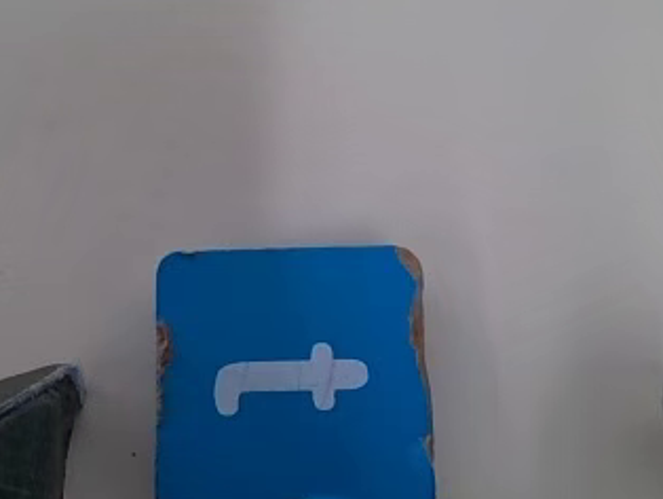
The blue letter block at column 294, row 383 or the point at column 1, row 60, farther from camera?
The point at column 1, row 60

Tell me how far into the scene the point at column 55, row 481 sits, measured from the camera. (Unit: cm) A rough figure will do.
9 centimetres

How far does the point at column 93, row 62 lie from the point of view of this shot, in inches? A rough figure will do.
5 inches

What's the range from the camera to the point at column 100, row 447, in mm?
101 millimetres

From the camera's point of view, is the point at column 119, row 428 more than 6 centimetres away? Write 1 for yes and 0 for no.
1

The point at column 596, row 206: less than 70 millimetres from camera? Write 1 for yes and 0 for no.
0

